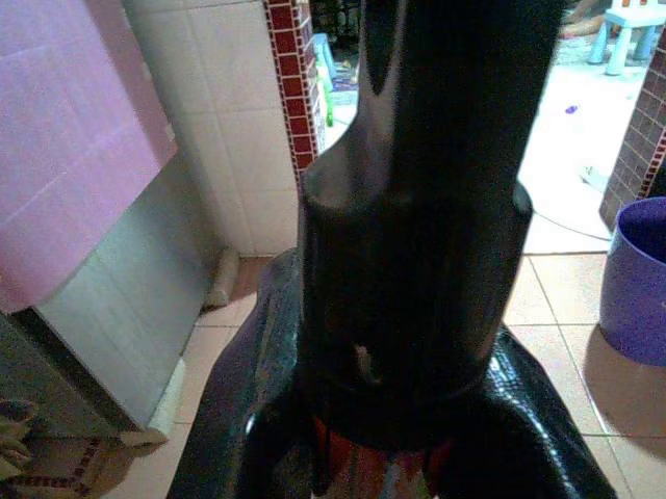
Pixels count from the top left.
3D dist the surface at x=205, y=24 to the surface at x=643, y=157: 117.1 centimetres
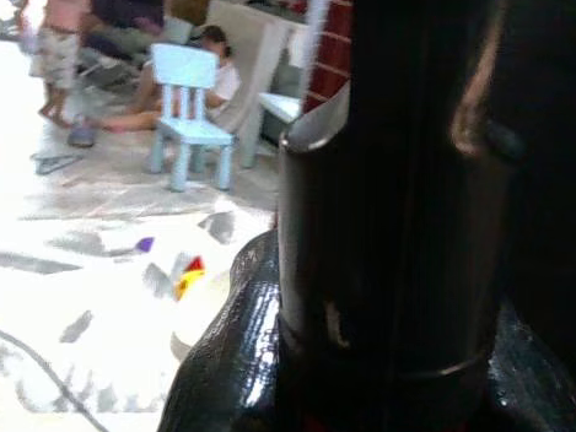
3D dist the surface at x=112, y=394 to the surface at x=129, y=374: 7.6 centimetres
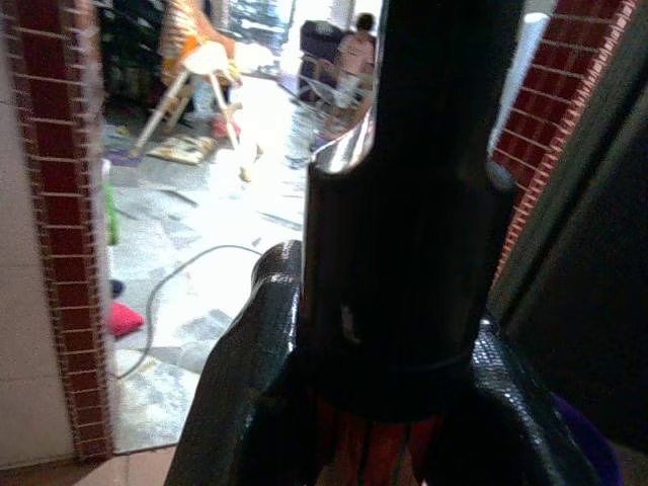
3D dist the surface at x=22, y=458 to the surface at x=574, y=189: 133.2 centimetres
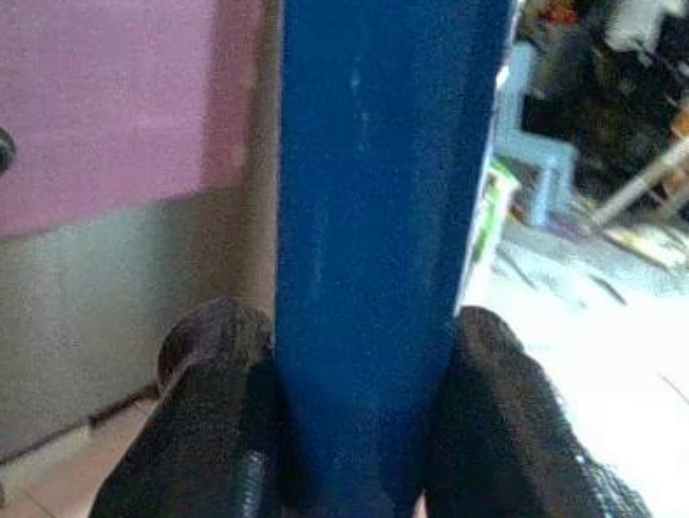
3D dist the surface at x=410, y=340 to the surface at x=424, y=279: 0.7 centimetres
